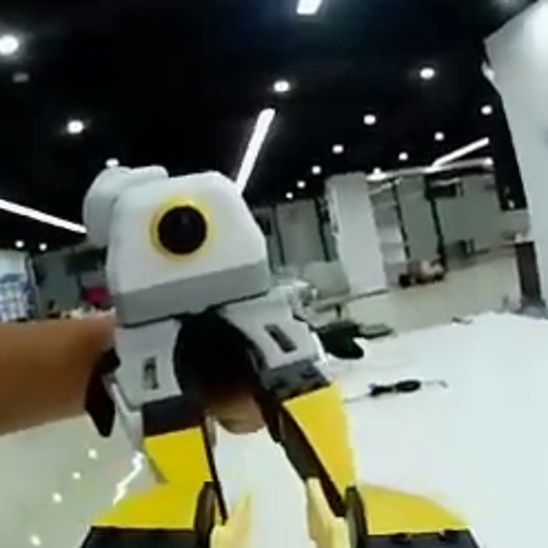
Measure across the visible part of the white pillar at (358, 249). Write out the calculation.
Actual size ≈ 150.0 cm
Edge pixels: (343, 177), (368, 294)
Size in the image = sqrt((368 - 343)^2 + (294 - 177)^2) = 120 px
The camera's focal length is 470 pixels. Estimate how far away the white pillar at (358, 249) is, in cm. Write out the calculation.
Distance = focal length * actual size / size in the image = 470 * 150.0 / 120 = 587.5 cm
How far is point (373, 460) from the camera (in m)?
0.836
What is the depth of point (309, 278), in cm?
587.3
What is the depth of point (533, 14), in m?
2.487
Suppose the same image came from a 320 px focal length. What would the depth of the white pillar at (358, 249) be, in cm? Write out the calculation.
Distance = focal length * actual size / size in the image = 320 * 150.0 / 120 = 400.0 cm
